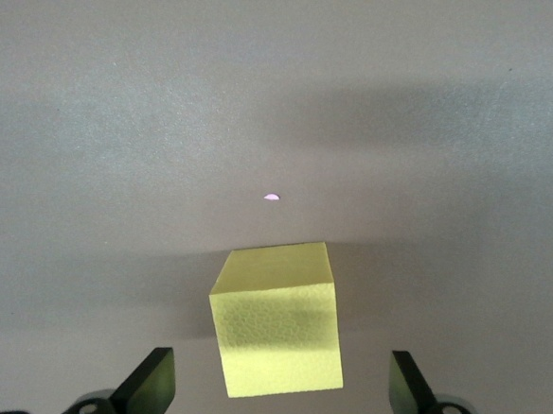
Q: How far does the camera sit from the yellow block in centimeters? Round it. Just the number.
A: 17
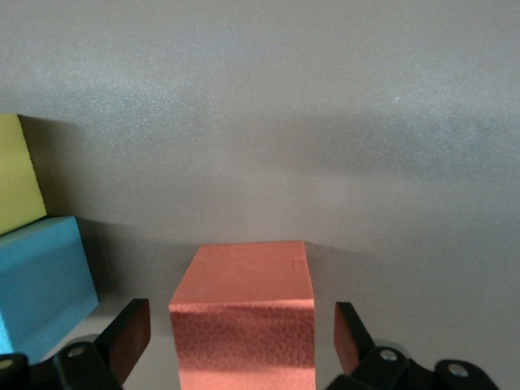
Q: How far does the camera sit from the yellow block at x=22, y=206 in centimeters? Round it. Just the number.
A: 17
